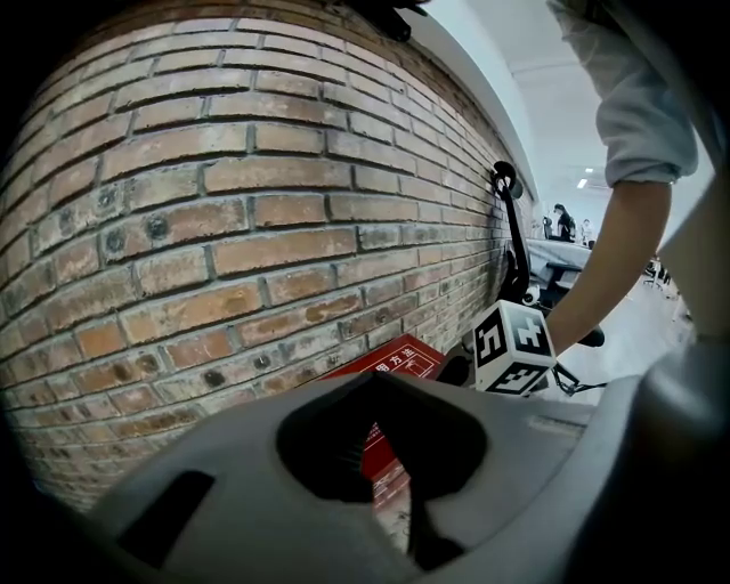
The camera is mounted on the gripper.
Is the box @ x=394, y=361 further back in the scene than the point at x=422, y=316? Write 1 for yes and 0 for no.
0

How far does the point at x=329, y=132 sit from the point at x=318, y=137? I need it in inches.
Roughly 0.9 inches in a straight line.

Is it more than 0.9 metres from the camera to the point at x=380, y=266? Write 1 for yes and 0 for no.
0

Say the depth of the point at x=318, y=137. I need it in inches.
Roughly 9.0 inches.

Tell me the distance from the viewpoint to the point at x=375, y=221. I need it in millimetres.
About 337 millimetres.

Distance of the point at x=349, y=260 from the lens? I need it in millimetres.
That's 322 millimetres.

